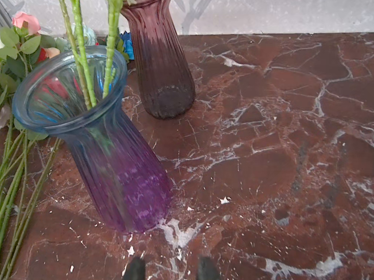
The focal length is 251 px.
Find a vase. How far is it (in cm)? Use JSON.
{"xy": [105, 155], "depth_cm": 23.8}
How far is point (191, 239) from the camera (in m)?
0.33
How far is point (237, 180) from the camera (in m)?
0.37
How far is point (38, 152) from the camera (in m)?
0.48
